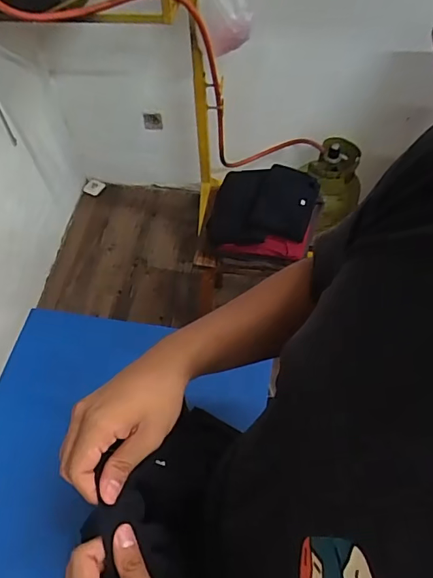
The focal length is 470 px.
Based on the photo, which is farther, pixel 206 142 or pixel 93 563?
pixel 206 142

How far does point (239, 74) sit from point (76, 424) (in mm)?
1407

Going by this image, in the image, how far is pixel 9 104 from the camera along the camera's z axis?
1639mm

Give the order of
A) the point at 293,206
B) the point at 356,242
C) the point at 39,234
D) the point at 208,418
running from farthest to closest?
the point at 39,234 → the point at 293,206 → the point at 208,418 → the point at 356,242

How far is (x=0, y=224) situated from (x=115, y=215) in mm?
554

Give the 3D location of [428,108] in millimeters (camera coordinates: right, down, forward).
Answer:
(766, -652, 1797)

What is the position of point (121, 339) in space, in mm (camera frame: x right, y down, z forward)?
(-176, 94, 863)

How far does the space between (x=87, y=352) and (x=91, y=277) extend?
1076mm

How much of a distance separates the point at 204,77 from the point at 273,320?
48.51 inches

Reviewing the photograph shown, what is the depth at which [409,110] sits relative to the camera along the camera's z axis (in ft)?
5.904

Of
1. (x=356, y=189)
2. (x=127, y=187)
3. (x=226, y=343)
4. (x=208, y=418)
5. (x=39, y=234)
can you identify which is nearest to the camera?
(x=226, y=343)

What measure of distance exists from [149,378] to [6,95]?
1.575 metres

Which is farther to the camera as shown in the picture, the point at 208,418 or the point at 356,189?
the point at 356,189

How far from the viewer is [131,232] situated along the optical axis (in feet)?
7.150

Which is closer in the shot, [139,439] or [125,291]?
[139,439]

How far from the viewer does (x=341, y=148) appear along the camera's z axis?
1.690m

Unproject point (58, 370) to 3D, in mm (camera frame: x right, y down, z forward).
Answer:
(-289, 149, 841)

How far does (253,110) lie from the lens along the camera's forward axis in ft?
5.579

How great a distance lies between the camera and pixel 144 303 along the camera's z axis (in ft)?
6.104

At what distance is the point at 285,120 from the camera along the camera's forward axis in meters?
1.779

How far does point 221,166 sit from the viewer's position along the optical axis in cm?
198.4

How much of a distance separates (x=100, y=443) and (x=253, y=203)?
39.47 inches

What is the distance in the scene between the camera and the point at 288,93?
1669 millimetres
